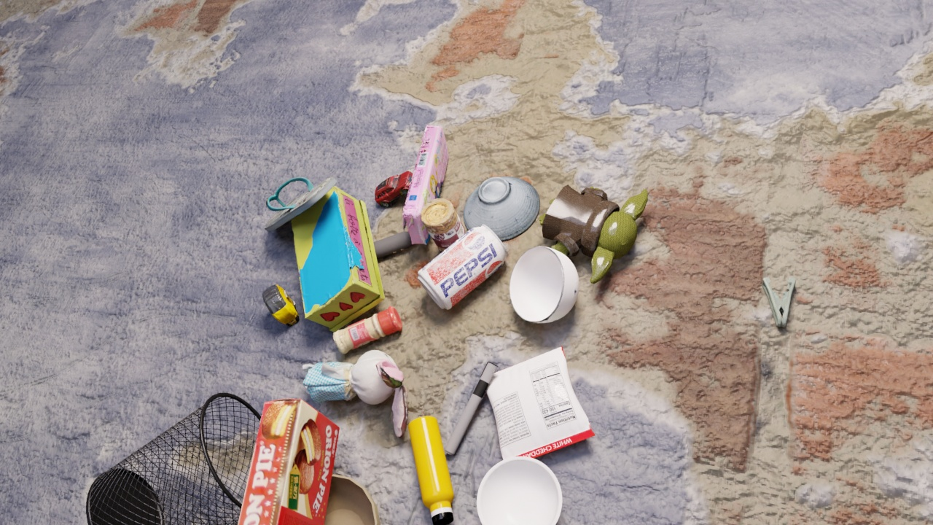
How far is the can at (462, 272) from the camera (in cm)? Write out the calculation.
Opposite edges: (428, 294), (498, 236)
True size ≈ 14.4 cm
Apparent size = √((498 - 428)² + (294 - 236)²) = 91 px
Focal length ≈ 670 px
Distance from the camera = focal length × true size / apparent size = 670 × 14.4 / 91 = 106.0 cm
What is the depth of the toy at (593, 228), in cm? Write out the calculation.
Opposite edges: (540, 217), (641, 216)
True size ≈ 15.6 cm
Apparent size = √((641 - 540)² + (217 - 216)²) = 101 px
Distance from the camera = focal length × true size / apparent size = 670 × 15.6 / 101 = 103.5 cm
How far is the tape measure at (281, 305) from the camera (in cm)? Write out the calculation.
Opposite edges: (266, 288), (295, 323)
True size ≈ 7.8 cm
Apparent size = √((295 - 266)² + (323 - 288)²) = 45 px
Distance from the camera = focal length × true size / apparent size = 670 × 7.8 / 45 = 116.1 cm
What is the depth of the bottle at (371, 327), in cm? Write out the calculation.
Opposite edges: (336, 345), (400, 316)
True size ≈ 11.3 cm
Apparent size = √((400 - 336)² + (345 - 316)²) = 70 px
Distance from the camera = focal length × true size / apparent size = 670 × 11.3 / 70 = 108.2 cm
